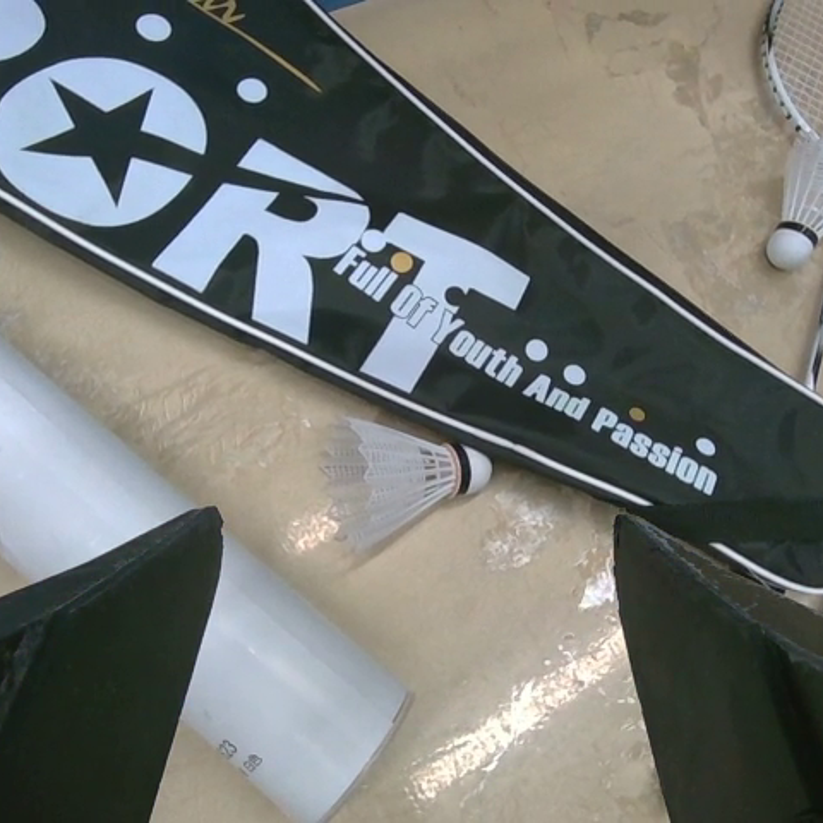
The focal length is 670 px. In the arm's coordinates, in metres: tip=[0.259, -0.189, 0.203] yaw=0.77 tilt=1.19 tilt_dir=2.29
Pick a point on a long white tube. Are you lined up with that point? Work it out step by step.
Long white tube: pixel (294, 703)
Where the gripper would land, going straight down: (373, 597)
Error right in the image: about -0.031 m
Error up in the image: about -0.044 m
Image right, in the arm's axes = (cos(yaw), sin(yaw)) = (cos(0.77), sin(0.77)) = (0.718, 0.696)
Image up, in the arm's axes = (-sin(yaw), cos(yaw)) = (-0.696, 0.718)
Move = error right * image right + error up * image up = -0.031 * (0.718, 0.696) + (-0.044) * (-0.696, 0.718) = (0.008, -0.053) m
Goal = tip + move = (0.259, -0.189) + (0.008, -0.053) = (0.267, -0.242) m
Distance to move = sqrt(0.008^2 + (-0.053)^2) = 0.054 m
Lined up (within 0.02 m)? 0.054 >= 0.02, so no
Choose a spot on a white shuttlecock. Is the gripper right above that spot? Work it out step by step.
White shuttlecock: pixel (390, 475)
Where the gripper would land, going straight down: (373, 597)
Error right in the image: about 0.002 m
Error up in the image: about 0.048 m
Image right, in the arm's axes = (cos(yaw), sin(yaw)) = (cos(0.77), sin(0.77)) = (0.718, 0.696)
Image up, in the arm's axes = (-sin(yaw), cos(yaw)) = (-0.696, 0.718)
Move = error right * image right + error up * image up = 0.002 * (0.718, 0.696) + 0.048 * (-0.696, 0.718) = (-0.032, 0.036) m
Goal = tip + move = (0.259, -0.189) + (-0.032, 0.036) = (0.227, -0.153) m
Distance to move = sqrt((-0.032)^2 + 0.036^2) = 0.048 m
Lined up (within 0.02 m)? 0.048 >= 0.02, so no
